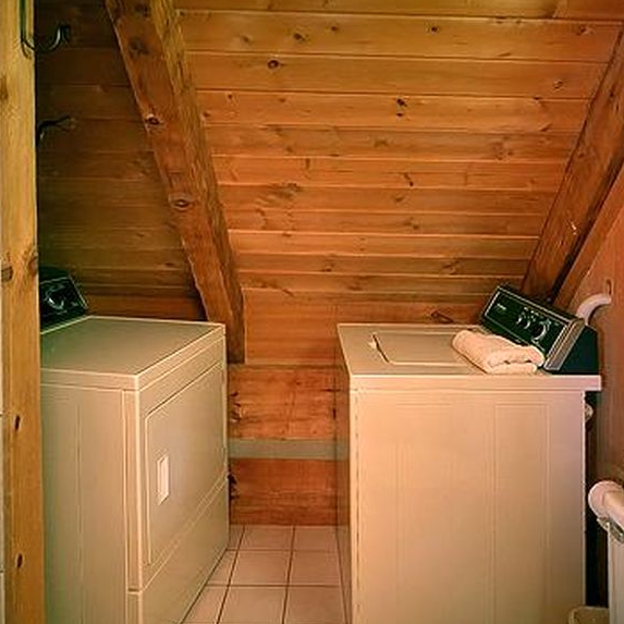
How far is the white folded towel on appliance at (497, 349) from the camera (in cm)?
219.3
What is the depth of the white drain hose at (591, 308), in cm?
229.5
